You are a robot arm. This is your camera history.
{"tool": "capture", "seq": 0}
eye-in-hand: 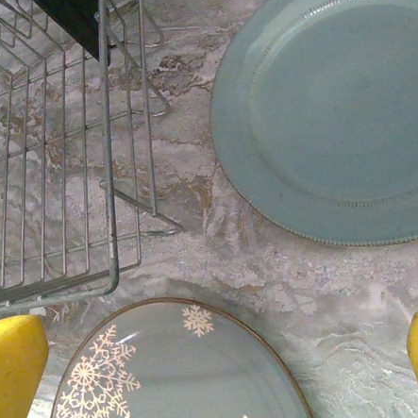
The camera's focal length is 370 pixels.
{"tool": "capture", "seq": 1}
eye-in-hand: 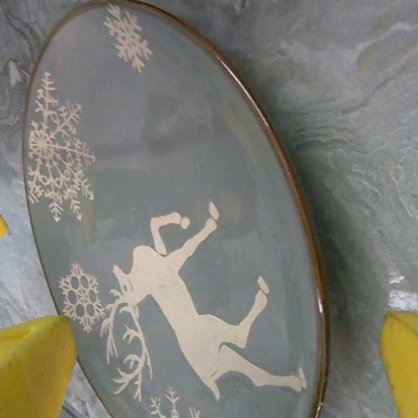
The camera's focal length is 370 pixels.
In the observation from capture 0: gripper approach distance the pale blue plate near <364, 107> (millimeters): 197
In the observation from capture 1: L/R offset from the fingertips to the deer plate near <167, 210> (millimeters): 25 to the left
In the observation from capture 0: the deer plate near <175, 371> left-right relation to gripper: left
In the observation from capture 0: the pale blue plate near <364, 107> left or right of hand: right
